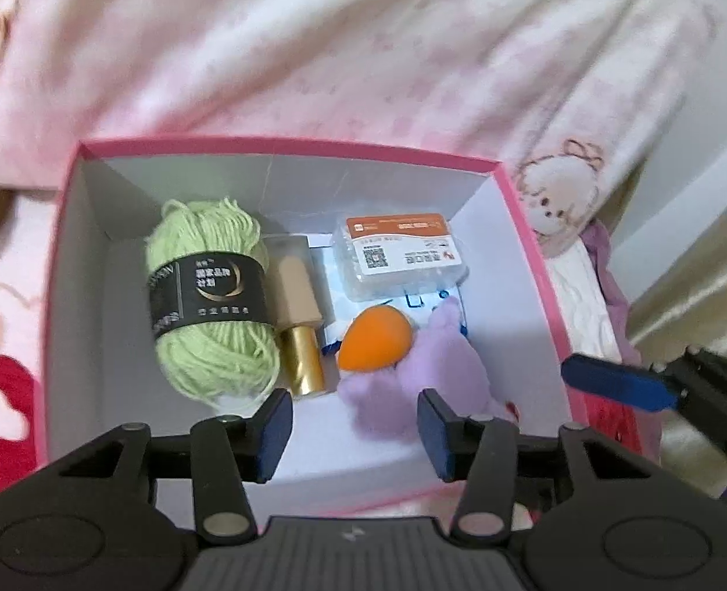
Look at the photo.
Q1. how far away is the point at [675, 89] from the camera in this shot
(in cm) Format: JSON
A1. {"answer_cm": 27.9}

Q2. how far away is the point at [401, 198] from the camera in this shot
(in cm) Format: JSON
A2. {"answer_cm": 31.0}

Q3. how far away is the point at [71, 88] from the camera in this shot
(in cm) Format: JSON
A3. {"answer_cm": 19.3}

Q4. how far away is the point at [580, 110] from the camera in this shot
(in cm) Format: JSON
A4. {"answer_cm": 29.0}

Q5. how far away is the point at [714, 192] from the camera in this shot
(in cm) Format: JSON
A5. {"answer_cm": 63.2}

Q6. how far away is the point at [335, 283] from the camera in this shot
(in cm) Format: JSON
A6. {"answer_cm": 31.3}

